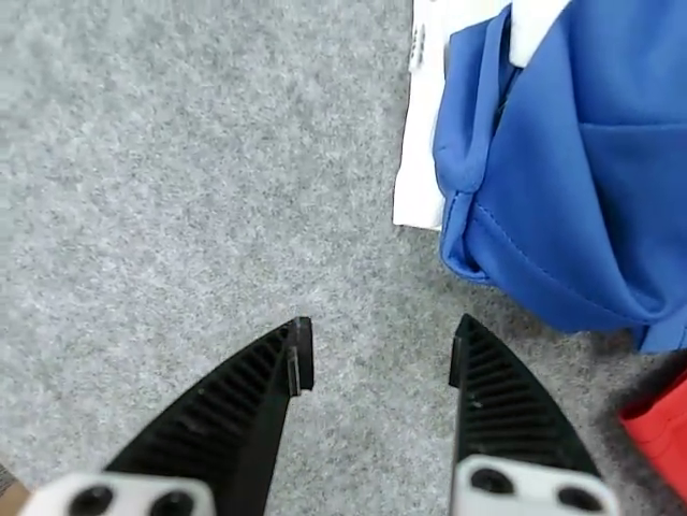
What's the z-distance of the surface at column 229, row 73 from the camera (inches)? 6.5 inches
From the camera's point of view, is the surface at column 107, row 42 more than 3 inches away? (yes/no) yes
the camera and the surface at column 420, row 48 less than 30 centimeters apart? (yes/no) yes
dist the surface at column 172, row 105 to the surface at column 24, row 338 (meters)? 0.110 meters
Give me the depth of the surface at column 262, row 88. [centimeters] 16.7 centimeters
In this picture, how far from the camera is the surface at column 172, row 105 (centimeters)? 16.9 centimeters
